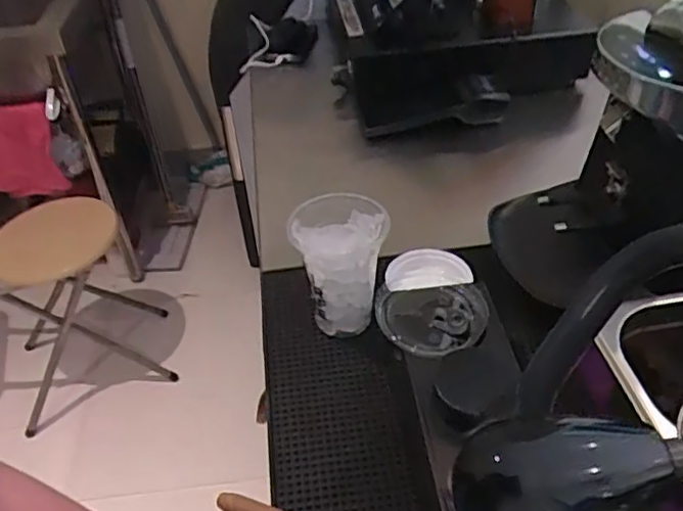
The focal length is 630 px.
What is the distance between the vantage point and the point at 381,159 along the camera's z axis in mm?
1125

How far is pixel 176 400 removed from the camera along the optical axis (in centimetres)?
162.2

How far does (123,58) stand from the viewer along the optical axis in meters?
1.730

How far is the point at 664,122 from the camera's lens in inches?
21.96

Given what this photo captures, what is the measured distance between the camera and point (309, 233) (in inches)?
22.30

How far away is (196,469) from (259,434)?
0.202 meters

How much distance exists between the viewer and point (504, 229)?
2.302 feet

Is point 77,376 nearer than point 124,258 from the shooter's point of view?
Yes

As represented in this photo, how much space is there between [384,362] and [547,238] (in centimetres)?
23.1

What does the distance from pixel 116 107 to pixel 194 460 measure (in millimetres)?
1139

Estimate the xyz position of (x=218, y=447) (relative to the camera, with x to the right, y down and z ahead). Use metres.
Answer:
(-0.327, 0.509, 1.667)

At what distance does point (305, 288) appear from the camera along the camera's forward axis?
71.7 cm

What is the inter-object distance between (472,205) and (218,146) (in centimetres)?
112.3

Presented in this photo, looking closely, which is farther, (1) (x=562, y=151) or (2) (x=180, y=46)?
(2) (x=180, y=46)

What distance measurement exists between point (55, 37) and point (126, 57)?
300 millimetres

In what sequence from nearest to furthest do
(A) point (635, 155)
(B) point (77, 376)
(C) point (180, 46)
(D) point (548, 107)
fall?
(A) point (635, 155) → (D) point (548, 107) → (C) point (180, 46) → (B) point (77, 376)

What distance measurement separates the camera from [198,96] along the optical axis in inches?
69.25

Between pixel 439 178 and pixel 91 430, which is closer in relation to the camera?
pixel 439 178

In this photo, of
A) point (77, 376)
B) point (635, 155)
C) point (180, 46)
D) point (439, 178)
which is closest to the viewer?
point (635, 155)

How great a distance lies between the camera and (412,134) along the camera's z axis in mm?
1014

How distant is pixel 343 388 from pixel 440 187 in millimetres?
560

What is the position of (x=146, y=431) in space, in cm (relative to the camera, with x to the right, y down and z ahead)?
(-51.5, 46.7, 166.2)

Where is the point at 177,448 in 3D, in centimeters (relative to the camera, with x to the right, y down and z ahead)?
(-43.5, 51.1, 166.6)
